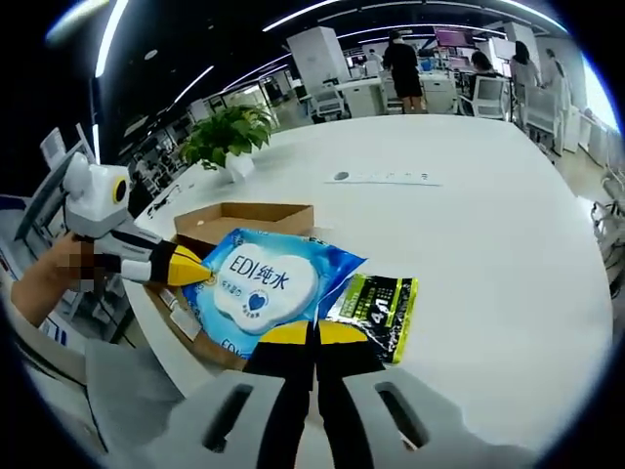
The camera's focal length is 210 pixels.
Question: Find the depth of pixel (x=448, y=132). Use millimeters. Number only.
Answer: 548

Question: Depth of pixel (x=342, y=55) minus depth of pixel (x=237, y=169) (millimeters)? Number only.
Answer: 3265

Question: Tell me the distance from the camera to pixel (x=406, y=230). Use millimeters. Number only.
Answer: 326

